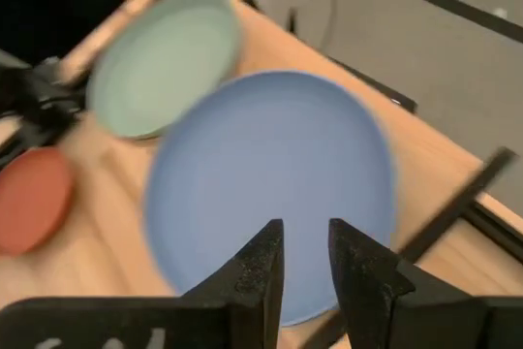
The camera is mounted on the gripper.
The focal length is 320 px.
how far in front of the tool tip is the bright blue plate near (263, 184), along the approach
Roughly 16.8 centimeters
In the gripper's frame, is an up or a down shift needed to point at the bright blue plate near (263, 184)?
Down
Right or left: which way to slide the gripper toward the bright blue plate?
Left
